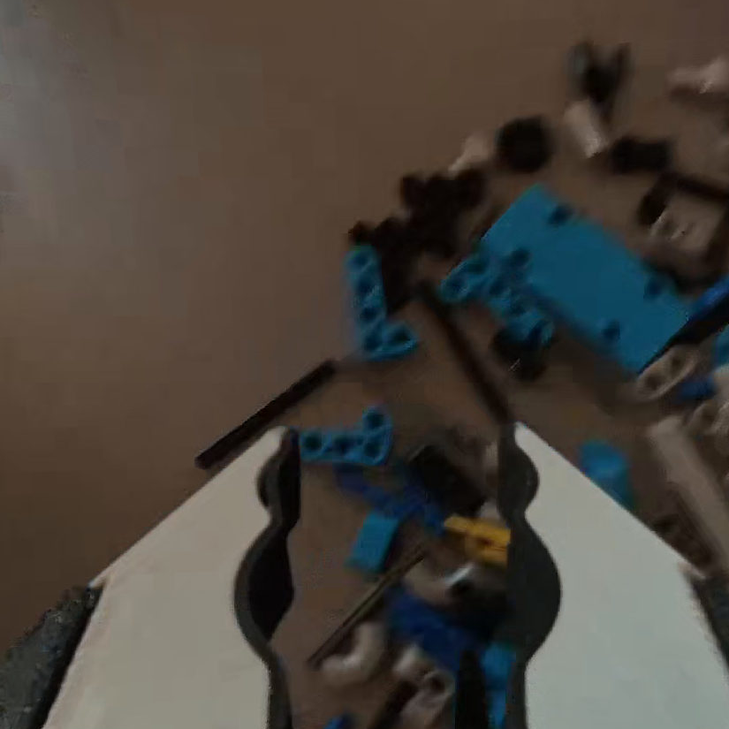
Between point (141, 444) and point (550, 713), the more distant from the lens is point (141, 444).
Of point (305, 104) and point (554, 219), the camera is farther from point (305, 104).
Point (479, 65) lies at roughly 0.230 meters from the camera.
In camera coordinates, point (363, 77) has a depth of 0.236 meters.
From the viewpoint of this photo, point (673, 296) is 0.189 meters away.
